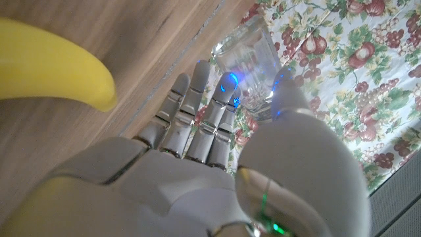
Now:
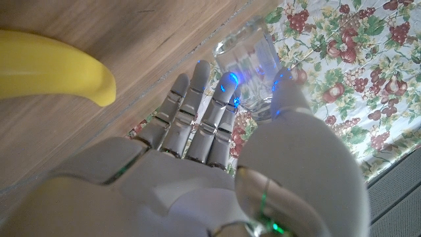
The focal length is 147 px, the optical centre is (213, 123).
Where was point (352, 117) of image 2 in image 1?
[389, 79]
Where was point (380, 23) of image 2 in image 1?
out of view
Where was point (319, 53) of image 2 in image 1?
[338, 13]
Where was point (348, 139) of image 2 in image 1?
[386, 106]
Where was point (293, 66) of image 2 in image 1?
[309, 34]
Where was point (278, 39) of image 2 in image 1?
[287, 8]
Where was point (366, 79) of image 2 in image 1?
[401, 31]
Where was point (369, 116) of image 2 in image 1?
[410, 74]
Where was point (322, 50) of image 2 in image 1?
[341, 8]
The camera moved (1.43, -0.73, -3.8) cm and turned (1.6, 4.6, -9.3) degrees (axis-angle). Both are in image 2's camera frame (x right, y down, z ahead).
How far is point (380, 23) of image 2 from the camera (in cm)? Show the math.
Same point in image 1: out of view, so can't triangulate
Estimated depth ~ 60.4 cm
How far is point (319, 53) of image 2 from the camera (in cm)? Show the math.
Same point in image 1: (338, 13)
Lens distortion: small, but non-square pixels can throw off triangulation
Estimated depth ~ 60.5 cm
